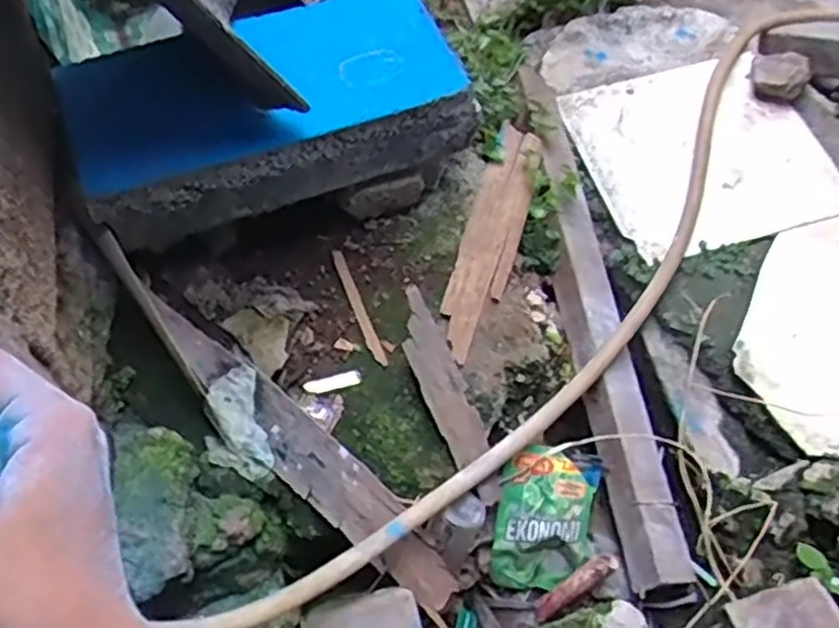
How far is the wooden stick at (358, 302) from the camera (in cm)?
81.9
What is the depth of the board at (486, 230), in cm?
86.5
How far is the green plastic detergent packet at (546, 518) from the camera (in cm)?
77.7
